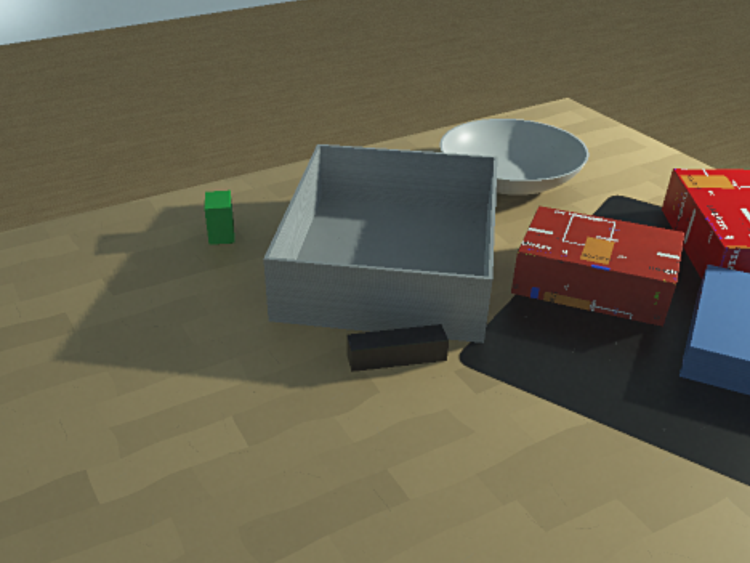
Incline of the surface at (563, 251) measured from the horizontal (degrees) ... 1
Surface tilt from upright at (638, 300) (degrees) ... 0
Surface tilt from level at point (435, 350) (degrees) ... 89
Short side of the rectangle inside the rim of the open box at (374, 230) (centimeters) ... 21.3
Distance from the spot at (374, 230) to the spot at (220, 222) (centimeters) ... 18.4
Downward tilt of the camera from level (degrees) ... 34
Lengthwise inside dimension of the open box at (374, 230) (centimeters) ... 26.2
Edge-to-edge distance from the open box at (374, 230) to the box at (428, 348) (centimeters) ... 0.9
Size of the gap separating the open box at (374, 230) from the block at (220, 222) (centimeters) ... 7.8
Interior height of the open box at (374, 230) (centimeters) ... 7.2
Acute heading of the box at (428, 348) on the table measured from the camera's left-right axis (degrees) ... 12
